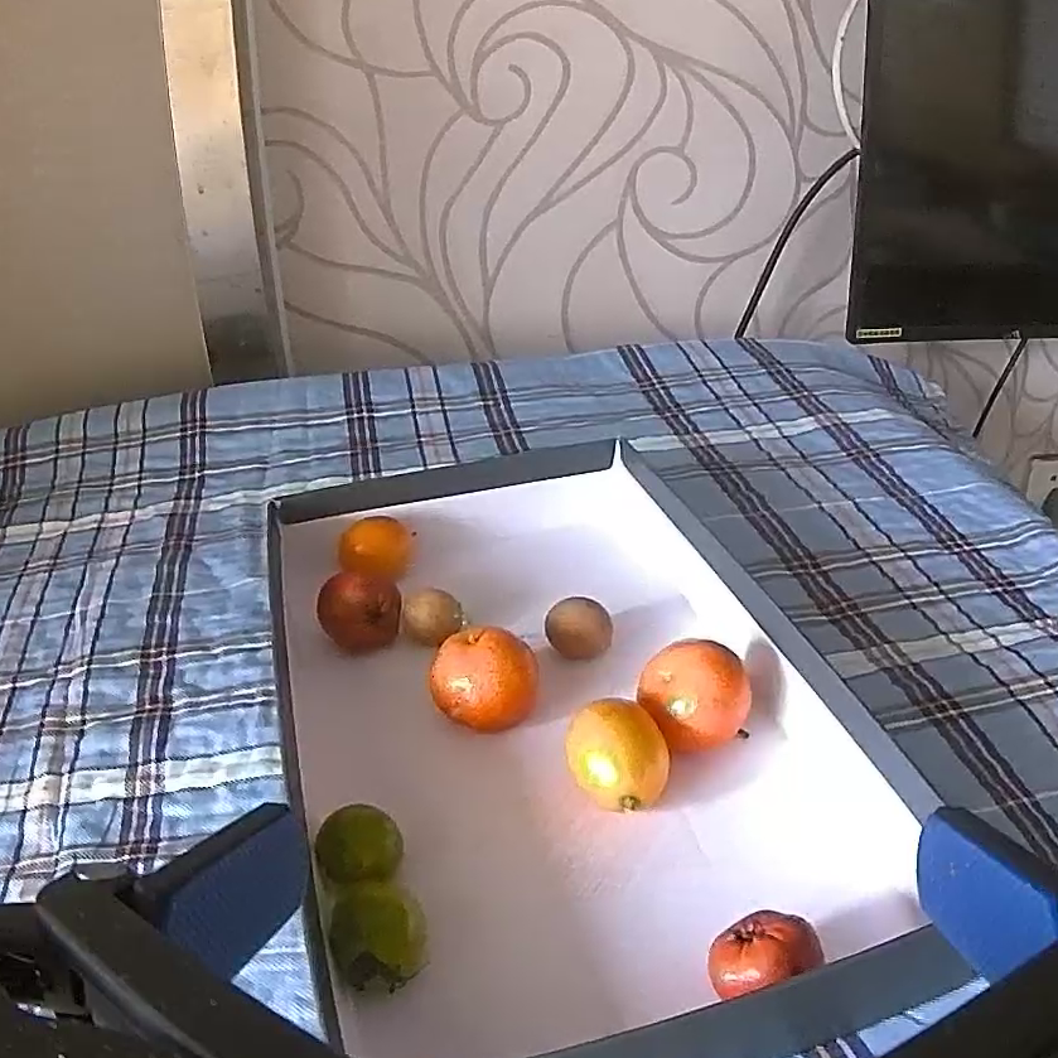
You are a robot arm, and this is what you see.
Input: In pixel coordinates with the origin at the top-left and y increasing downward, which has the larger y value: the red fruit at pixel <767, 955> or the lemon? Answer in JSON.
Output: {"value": "the red fruit"}
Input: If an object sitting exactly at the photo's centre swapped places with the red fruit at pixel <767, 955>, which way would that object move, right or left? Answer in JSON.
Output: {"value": "right"}
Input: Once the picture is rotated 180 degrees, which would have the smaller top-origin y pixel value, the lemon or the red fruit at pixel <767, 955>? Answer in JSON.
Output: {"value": "the red fruit"}
